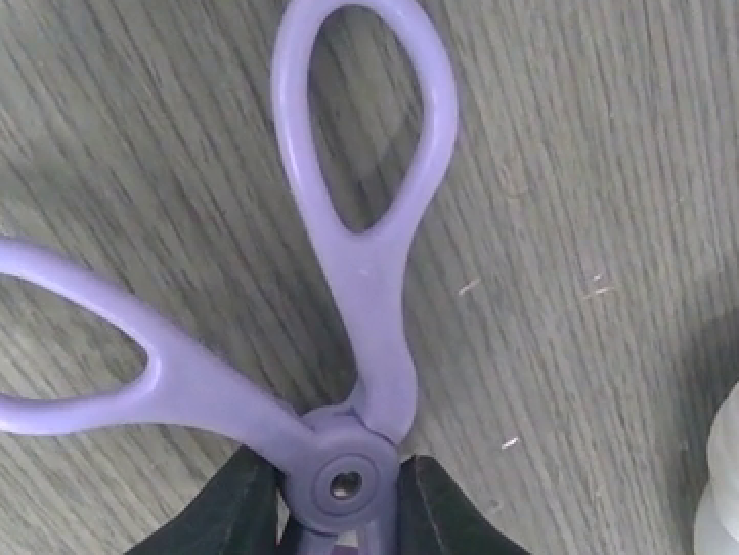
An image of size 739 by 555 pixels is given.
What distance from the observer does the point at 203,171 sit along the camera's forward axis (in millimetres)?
123

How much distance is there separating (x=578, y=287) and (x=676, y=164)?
0.079 feet

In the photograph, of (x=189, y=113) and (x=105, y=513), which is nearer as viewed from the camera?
(x=189, y=113)

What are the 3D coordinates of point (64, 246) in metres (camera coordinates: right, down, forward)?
(-0.042, -0.004, 0.123)

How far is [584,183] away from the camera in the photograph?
13.7 cm

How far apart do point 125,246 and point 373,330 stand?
37mm

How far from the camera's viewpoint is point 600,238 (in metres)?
0.14

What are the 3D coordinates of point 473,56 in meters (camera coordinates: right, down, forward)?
(0.014, -0.030, 0.124)

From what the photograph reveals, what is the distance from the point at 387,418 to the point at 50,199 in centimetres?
5.7

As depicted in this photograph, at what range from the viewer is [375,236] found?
4.85 inches

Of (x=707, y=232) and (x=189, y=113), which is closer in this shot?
(x=189, y=113)

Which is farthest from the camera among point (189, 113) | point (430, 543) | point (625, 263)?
point (625, 263)

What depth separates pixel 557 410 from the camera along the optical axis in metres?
0.16

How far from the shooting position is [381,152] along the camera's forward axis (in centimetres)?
12.7

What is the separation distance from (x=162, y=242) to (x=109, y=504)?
0.05 meters

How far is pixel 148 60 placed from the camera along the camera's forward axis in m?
0.12

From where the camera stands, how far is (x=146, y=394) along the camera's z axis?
12.2 centimetres

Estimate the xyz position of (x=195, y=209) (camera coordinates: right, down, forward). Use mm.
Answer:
(-24, -9, 125)

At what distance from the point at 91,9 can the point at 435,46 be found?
4.3 cm

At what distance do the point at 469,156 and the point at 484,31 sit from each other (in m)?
0.02

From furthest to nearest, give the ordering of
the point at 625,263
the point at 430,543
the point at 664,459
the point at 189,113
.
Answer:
the point at 664,459 → the point at 625,263 → the point at 189,113 → the point at 430,543

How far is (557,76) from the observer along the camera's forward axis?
128 millimetres

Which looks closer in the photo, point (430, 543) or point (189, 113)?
point (430, 543)
